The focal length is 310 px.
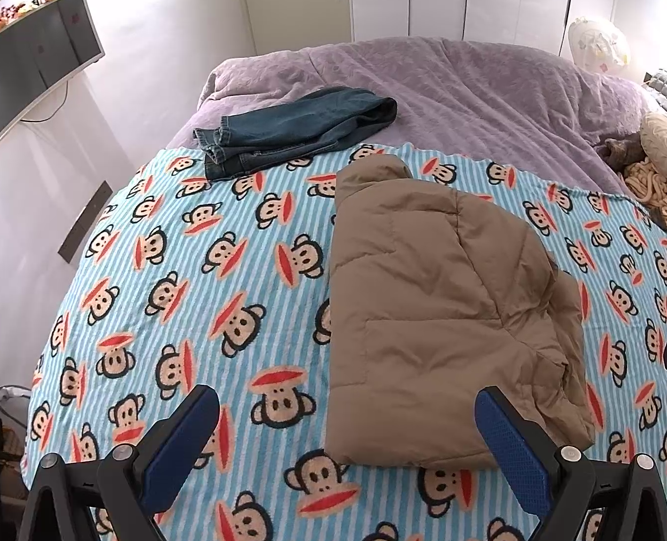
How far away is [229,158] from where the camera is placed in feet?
1.835

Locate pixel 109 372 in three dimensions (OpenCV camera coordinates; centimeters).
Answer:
(-34.2, 14.3, 35.3)

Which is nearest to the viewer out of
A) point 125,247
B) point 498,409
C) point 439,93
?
point 498,409

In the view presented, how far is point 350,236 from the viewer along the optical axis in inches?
13.26

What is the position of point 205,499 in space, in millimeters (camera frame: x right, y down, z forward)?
(-154, 260, 257)

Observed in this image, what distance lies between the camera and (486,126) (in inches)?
26.93

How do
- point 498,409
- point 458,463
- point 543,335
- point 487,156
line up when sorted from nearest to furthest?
1. point 498,409
2. point 458,463
3. point 543,335
4. point 487,156

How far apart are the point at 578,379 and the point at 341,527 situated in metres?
0.304

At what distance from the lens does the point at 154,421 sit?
0.311 m

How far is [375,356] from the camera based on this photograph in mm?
256

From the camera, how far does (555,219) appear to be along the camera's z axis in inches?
19.22

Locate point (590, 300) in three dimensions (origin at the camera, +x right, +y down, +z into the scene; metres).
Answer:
(0.426, 0.038, 0.373)

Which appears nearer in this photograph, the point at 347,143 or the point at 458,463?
the point at 458,463

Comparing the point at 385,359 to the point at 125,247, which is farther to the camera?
the point at 125,247

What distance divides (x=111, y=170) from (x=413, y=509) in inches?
66.53

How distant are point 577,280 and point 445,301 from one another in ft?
1.100

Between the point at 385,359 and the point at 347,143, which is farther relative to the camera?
the point at 347,143

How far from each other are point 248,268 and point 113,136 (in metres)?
1.385

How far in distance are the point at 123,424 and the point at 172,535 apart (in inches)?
6.55

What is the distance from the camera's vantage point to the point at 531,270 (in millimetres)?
273

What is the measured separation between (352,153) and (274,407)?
1.655 feet

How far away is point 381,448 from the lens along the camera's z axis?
0.223m

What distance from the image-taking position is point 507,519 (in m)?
0.213
